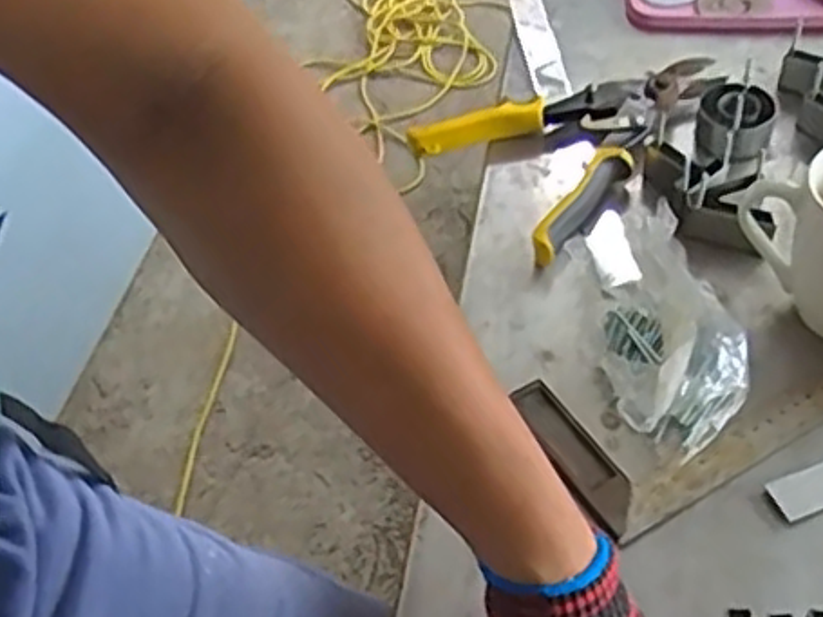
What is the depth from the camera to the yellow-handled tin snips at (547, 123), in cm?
73.3
